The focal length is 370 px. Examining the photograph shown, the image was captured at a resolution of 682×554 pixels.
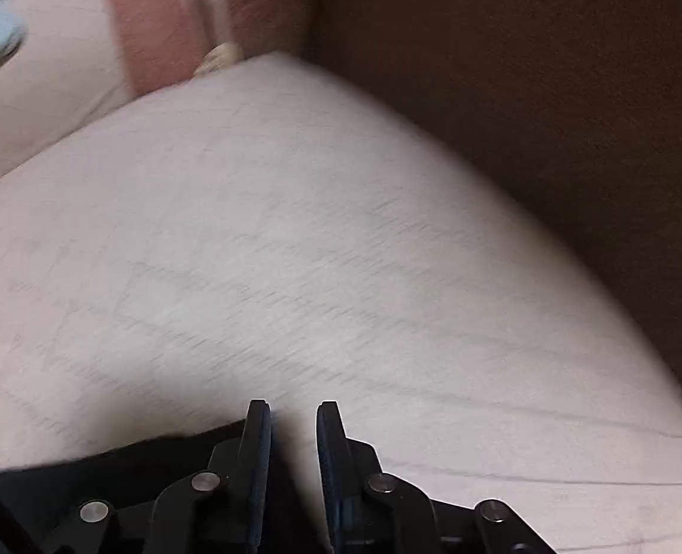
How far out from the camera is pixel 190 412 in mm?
119

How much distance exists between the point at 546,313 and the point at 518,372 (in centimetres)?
4.0

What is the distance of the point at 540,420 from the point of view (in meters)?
0.12

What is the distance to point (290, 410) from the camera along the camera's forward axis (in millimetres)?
123

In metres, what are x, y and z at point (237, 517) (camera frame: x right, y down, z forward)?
(-0.020, 0.048, 0.060)

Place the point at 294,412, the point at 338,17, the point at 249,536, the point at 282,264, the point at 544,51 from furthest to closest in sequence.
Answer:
the point at 338,17 → the point at 544,51 → the point at 282,264 → the point at 294,412 → the point at 249,536

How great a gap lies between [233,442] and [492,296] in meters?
0.13

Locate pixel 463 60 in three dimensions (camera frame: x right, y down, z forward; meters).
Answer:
(0.110, -0.186, 0.259)

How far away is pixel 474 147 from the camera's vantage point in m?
0.28

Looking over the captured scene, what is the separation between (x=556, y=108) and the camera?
0.21m

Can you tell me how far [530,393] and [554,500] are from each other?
47 mm

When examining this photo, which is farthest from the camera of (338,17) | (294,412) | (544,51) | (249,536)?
(338,17)

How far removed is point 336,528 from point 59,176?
11.14 inches

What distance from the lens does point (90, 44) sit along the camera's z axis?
10.24 inches

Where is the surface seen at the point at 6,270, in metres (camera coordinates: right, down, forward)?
(-0.199, -0.011, 0.150)

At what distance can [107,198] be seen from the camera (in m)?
0.19

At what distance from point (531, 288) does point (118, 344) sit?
0.20 metres

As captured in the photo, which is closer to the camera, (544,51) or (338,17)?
(544,51)

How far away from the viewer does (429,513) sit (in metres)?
0.06

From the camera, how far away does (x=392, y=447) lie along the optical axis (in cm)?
11.7

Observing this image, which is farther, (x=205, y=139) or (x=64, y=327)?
(x=205, y=139)

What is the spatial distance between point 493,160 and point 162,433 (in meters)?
0.29

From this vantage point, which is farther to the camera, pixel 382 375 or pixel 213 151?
pixel 213 151
